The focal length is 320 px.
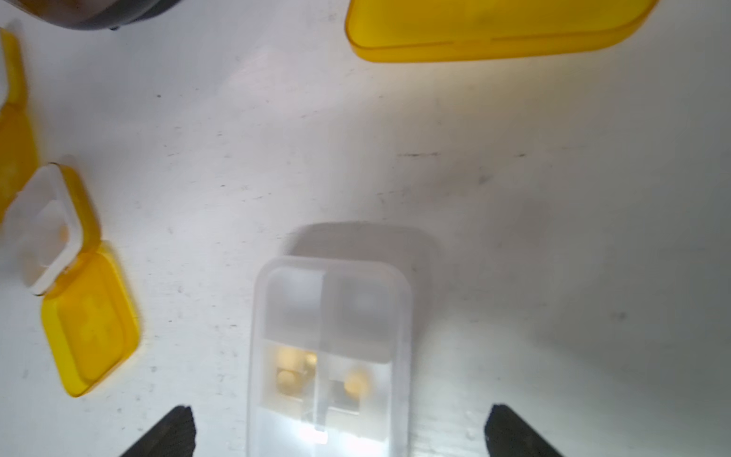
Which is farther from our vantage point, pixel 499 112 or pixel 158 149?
pixel 158 149

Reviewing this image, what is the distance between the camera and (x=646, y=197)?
0.389 feet

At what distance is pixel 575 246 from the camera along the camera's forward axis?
0.406 ft

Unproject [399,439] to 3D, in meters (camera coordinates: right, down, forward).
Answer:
(0.014, 0.086, 0.137)

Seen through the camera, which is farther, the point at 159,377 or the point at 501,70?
the point at 159,377

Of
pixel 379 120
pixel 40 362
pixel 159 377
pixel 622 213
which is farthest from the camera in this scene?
pixel 40 362

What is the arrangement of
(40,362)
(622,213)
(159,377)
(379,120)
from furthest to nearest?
1. (40,362)
2. (159,377)
3. (379,120)
4. (622,213)

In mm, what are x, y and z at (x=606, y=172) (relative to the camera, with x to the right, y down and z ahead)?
(86, -18, 123)

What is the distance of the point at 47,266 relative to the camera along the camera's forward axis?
0.19 m

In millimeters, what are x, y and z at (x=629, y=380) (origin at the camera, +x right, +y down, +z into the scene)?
(91, 50, 116)

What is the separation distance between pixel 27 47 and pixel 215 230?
0.24 m

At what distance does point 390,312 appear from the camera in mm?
141

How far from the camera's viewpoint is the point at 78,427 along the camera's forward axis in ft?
0.65

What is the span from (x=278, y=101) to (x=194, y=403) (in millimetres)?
163

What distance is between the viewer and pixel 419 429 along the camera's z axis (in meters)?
0.14

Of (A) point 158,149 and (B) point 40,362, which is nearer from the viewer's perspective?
(A) point 158,149

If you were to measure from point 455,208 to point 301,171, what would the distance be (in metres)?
0.07

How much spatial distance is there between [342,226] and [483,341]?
0.07 m

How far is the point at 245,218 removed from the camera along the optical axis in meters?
0.17

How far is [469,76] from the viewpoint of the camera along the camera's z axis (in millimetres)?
139

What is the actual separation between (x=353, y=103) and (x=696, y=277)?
5.52 inches

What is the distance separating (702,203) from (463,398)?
10.3 cm

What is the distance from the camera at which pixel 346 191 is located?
0.495 feet
